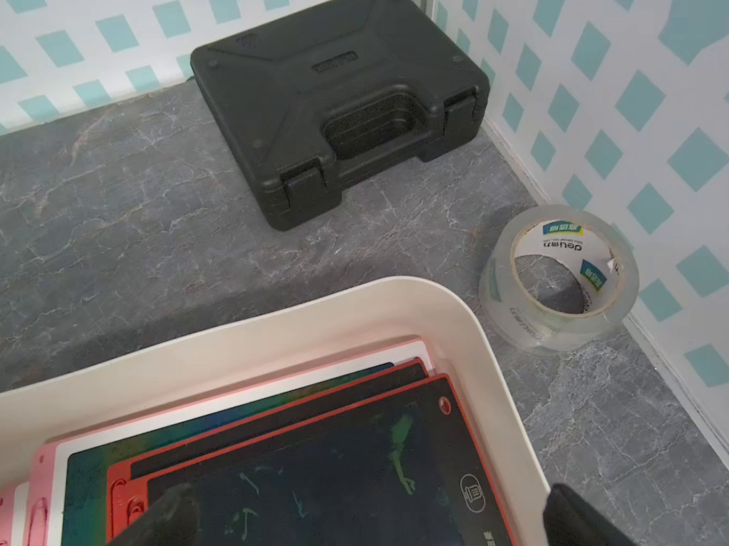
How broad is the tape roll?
11.6 centimetres
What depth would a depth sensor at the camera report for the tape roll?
29.7 centimetres
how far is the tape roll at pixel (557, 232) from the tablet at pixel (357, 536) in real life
26.2 centimetres
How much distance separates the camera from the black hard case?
32.2 centimetres
